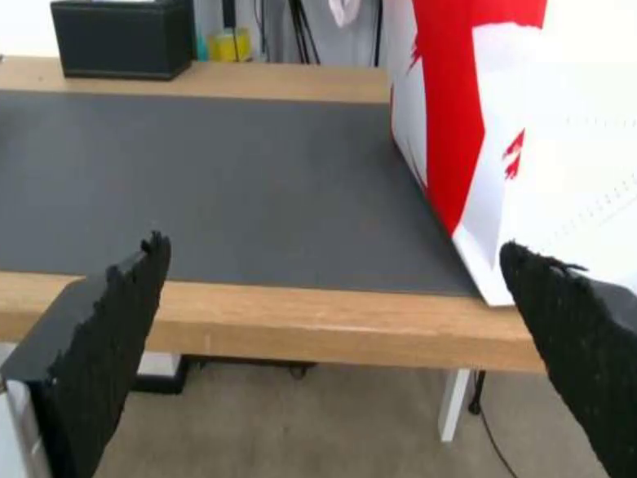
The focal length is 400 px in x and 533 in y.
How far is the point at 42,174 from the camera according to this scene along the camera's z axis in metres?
0.406

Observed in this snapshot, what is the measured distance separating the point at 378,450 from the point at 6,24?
1248 millimetres

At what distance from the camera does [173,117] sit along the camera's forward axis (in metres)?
0.548

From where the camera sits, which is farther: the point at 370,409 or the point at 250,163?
the point at 370,409

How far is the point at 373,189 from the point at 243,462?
0.958 m

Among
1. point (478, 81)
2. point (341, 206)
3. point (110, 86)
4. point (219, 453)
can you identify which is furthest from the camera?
point (219, 453)

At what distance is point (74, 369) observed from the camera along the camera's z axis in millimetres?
76

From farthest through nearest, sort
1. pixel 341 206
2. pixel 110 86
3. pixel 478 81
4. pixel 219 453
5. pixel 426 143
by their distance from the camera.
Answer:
pixel 219 453 → pixel 110 86 → pixel 341 206 → pixel 426 143 → pixel 478 81

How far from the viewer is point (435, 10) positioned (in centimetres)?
25.7

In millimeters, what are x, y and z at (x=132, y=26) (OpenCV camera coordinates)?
(-321, -274, 670)

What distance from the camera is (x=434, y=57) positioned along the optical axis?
0.267 metres

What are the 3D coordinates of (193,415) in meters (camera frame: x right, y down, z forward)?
(-0.403, 0.427, 1.239)

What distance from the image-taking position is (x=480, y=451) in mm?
1227

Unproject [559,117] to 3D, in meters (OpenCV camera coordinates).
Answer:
(0.129, -0.049, 0.218)

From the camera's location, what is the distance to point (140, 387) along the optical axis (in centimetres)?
128.0

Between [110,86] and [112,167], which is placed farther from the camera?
[110,86]

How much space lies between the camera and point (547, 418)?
1295mm

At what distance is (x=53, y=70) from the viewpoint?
2.383 ft

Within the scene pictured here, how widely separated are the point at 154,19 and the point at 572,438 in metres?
1.434

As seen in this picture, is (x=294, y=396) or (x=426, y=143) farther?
(x=294, y=396)

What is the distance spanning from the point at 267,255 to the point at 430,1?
0.174m

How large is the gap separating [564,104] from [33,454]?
248 mm

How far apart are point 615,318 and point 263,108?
1.798 ft
